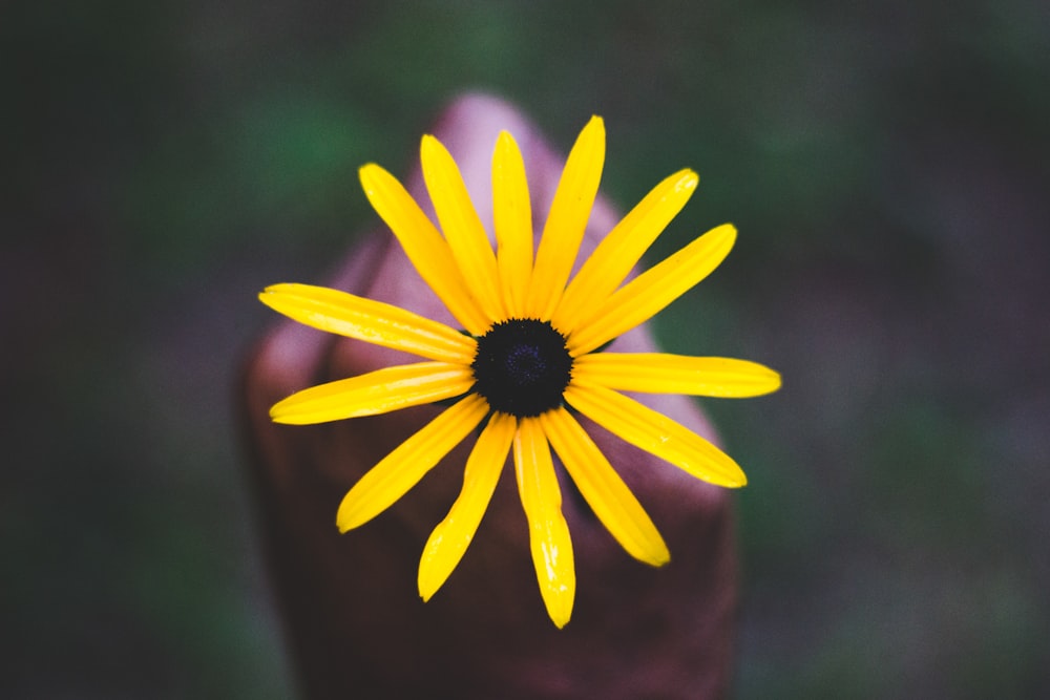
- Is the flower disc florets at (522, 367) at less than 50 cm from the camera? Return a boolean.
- True
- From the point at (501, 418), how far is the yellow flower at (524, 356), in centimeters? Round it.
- 1 cm or so.
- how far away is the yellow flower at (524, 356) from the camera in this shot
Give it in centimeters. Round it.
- It's about 21 cm away.
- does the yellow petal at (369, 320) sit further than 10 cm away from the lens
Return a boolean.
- True
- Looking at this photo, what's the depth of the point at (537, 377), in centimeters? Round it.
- The depth is 21 cm.
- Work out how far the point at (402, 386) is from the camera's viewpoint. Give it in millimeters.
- 212 mm or so.
